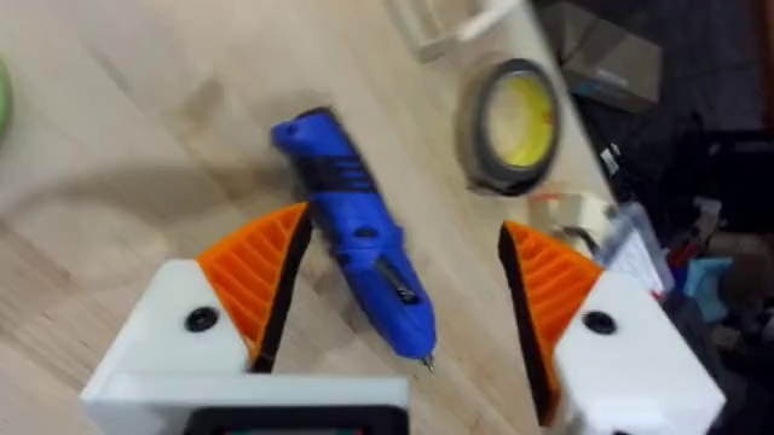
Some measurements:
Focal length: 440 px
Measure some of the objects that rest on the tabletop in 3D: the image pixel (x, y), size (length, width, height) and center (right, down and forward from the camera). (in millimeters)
1. blue electric screwdriver: [360, 232]; [199, 46, 43]; [-18, 20, 318] mm
2. black tape roll: [485, 168]; [108, 102, 26]; [100, -76, 386] mm

